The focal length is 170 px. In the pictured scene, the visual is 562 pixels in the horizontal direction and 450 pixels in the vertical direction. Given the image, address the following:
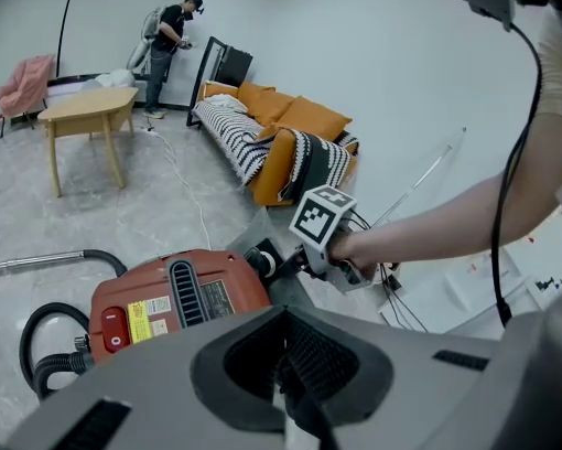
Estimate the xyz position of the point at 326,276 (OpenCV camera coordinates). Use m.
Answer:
(0.075, 0.084, 0.261)

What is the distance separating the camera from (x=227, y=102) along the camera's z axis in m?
1.335

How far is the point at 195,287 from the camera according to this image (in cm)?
17.5

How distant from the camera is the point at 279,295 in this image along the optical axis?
348mm

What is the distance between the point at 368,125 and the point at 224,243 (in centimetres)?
120.7

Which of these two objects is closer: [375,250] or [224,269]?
[375,250]

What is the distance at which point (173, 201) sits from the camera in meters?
0.850

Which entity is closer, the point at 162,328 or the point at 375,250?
the point at 162,328

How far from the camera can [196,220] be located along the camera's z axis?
0.831 metres

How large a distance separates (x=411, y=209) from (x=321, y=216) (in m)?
1.015

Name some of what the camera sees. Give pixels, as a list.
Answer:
- person [168,38]
- orange sofa [278,127]
- wooden table [90,116]

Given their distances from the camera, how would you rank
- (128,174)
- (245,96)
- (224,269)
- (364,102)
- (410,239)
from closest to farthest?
1. (410,239)
2. (224,269)
3. (128,174)
4. (364,102)
5. (245,96)

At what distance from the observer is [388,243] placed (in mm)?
202

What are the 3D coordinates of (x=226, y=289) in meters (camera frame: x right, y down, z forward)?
(-0.077, 0.091, 0.221)

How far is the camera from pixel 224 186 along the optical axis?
1128mm

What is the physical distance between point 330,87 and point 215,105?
1041 mm

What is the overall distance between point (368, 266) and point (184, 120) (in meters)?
2.515

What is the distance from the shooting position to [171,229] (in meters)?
0.725
